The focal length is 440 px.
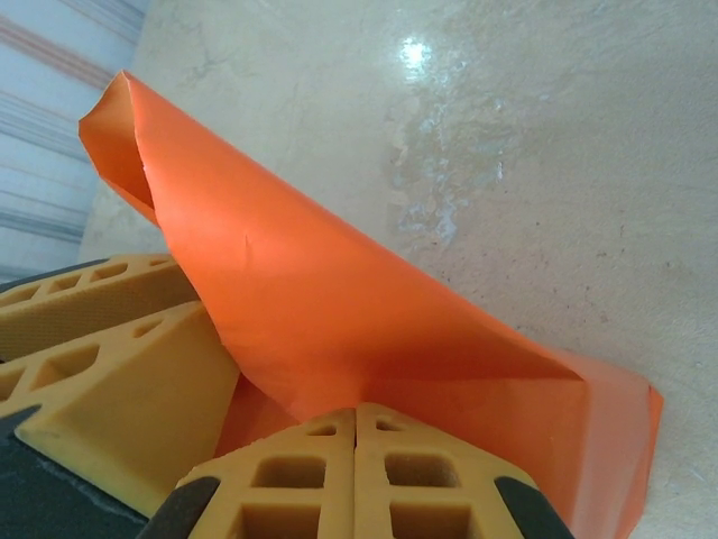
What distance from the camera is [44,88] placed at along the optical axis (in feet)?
1.90

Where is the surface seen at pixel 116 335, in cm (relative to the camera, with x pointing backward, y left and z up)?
(-8.7, 4.7, -1.3)

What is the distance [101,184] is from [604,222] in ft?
2.00

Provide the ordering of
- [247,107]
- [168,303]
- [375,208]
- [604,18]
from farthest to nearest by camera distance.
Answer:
1. [247,107]
2. [375,208]
3. [604,18]
4. [168,303]

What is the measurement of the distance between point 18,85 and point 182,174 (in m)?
0.66

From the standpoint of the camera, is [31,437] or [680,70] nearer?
[31,437]

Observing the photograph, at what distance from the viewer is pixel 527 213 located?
23.8cm

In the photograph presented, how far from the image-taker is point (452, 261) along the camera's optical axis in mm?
260

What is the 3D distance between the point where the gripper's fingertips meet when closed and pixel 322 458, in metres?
0.02

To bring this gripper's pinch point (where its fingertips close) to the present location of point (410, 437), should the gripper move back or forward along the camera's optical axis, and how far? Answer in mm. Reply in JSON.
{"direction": "back", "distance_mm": 18}

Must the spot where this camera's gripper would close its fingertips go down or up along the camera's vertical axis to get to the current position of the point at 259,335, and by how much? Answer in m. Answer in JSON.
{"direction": "up", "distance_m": 0.021}

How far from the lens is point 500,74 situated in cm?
26.4

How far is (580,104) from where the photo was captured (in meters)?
0.23

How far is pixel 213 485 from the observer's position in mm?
62

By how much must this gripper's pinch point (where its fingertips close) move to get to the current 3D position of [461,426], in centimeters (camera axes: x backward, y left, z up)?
(0.7, -2.0, 0.3)

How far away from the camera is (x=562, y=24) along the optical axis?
0.25 meters

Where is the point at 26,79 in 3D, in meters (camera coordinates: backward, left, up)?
(-0.564, 0.425, 0.241)

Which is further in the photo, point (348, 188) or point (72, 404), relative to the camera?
point (348, 188)

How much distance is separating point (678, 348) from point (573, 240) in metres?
0.07

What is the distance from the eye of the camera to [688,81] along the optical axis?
20.4 cm

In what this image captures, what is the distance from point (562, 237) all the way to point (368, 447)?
189 millimetres

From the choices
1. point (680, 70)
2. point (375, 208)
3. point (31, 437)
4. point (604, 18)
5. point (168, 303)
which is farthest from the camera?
point (375, 208)

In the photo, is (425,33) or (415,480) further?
(425,33)

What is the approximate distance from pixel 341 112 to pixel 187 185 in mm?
284

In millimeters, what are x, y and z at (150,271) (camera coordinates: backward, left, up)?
(-120, 56, -1)

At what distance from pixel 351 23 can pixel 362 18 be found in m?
0.01

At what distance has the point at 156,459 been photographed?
77mm
